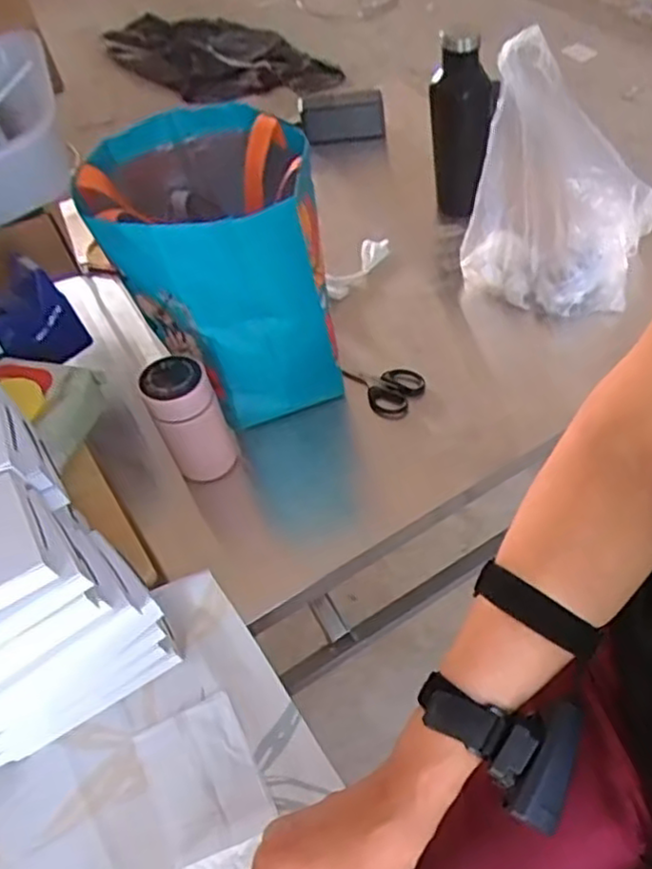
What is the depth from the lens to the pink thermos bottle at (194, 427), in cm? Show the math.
Opposite edges: (162, 357), (217, 481)
Real size across the view ~ 13.7 cm
Size in pixels = sqrt((217 - 162)**2 + (481 - 357)**2) = 136 px
Focal length ~ 700 px
Depth = focal length * real size / size in pixels = 700 * 13.7 / 136 = 70.5 cm
